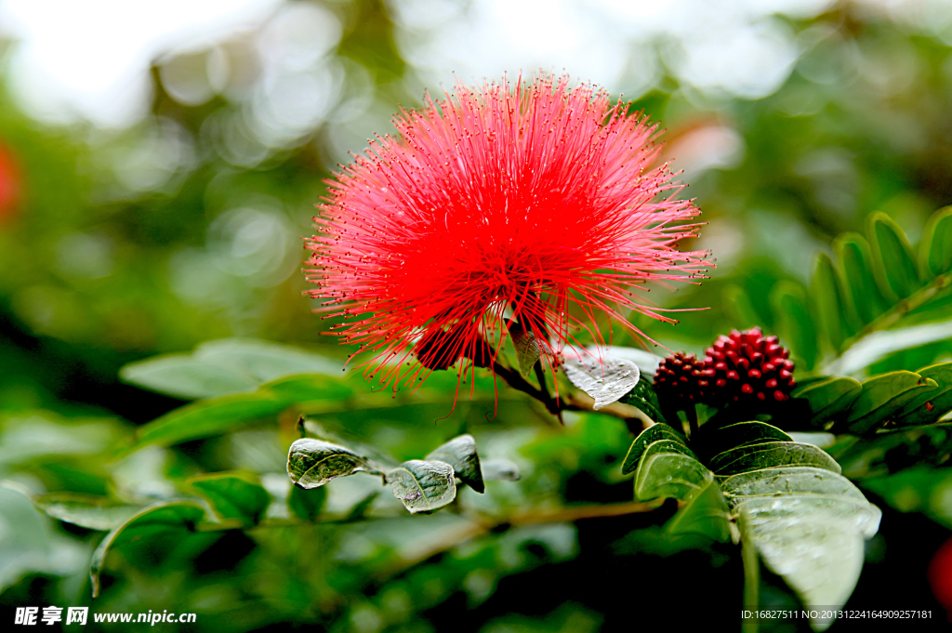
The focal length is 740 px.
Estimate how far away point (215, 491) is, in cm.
11.7
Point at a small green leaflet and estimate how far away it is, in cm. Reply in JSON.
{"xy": [145, 530], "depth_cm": 11.5}
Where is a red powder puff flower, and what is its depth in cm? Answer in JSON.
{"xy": [496, 226], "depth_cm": 11.9}
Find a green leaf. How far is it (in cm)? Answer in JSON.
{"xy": [224, 367], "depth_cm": 15.3}
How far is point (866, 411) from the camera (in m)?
0.108
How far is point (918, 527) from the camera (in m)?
0.152
